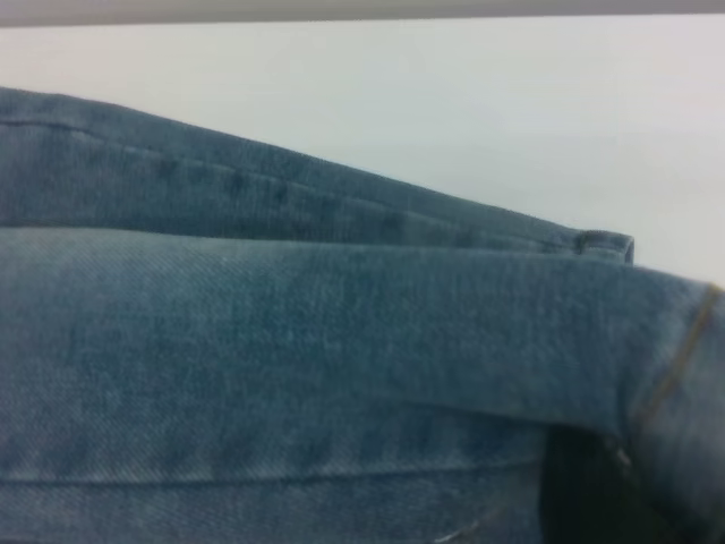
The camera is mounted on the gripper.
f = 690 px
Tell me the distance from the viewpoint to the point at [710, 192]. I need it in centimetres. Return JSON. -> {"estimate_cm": 28}
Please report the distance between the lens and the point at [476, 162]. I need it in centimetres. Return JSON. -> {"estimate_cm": 30}
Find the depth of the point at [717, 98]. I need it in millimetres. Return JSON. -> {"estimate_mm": 299}
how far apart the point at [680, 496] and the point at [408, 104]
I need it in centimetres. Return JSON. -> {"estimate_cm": 24}
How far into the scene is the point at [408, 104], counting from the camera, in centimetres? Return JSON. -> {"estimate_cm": 31}
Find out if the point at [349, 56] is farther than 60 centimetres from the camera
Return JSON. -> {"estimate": false}
